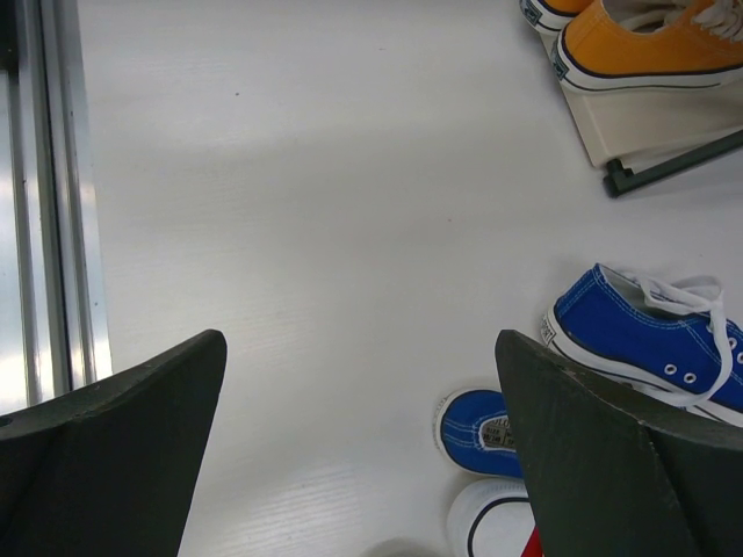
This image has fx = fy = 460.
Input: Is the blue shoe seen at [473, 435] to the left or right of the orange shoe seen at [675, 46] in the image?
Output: Left.
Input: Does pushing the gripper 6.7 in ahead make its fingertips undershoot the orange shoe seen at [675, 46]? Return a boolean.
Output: True
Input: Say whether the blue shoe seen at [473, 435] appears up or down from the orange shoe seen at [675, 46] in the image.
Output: Down.
